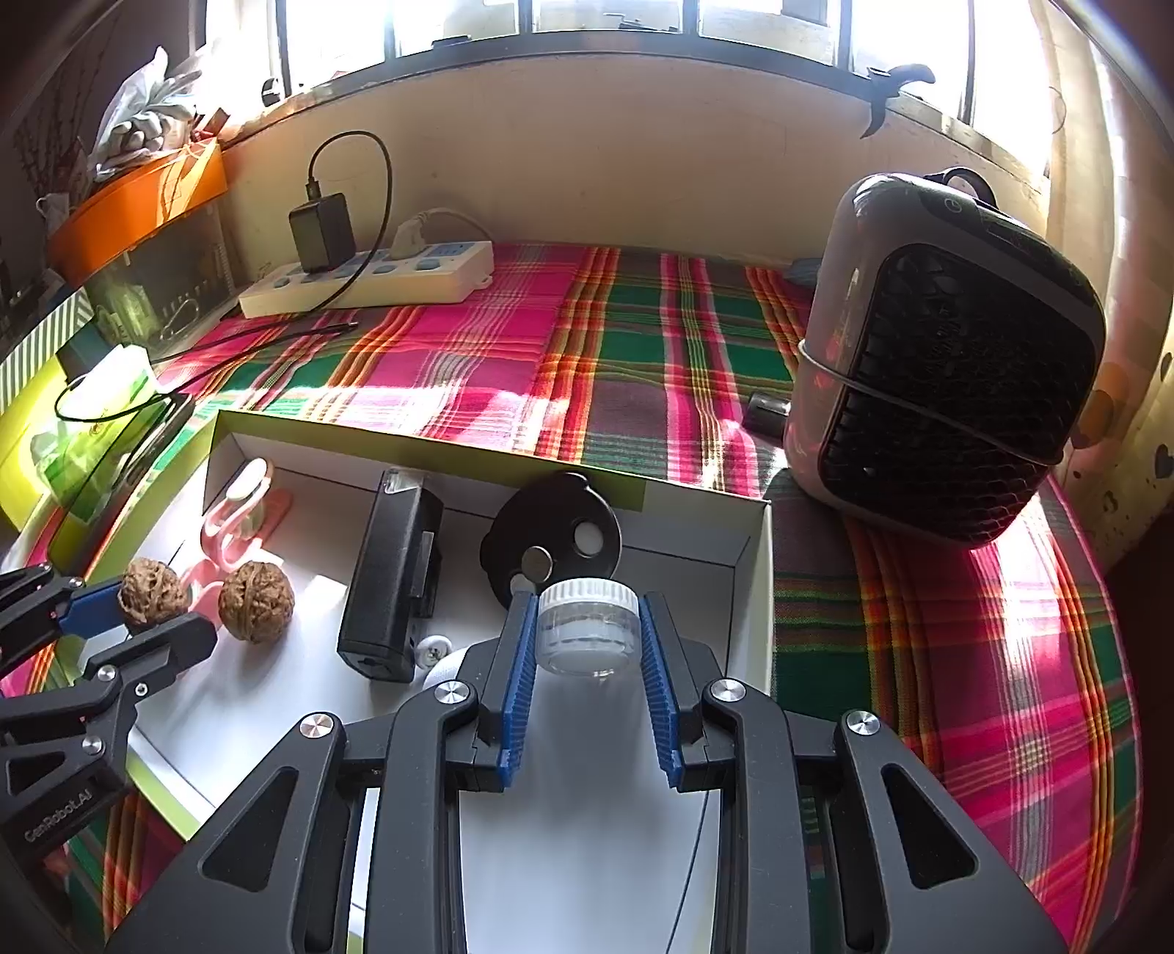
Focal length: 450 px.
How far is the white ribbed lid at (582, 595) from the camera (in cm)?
11.2
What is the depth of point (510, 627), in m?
0.101
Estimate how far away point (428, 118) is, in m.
0.294
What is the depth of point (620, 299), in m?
0.297
